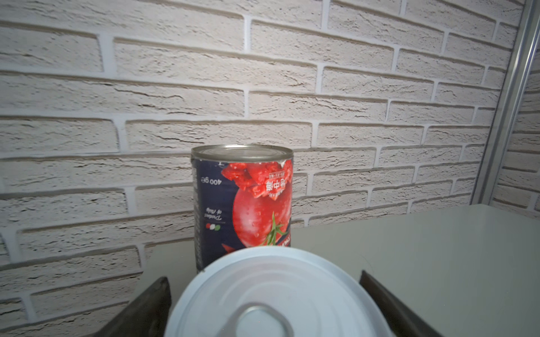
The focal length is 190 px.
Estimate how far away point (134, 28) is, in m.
0.25
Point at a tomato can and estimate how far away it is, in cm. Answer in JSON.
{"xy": [242, 176], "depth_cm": 10.8}
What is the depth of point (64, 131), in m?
0.25
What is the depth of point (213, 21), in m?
0.27
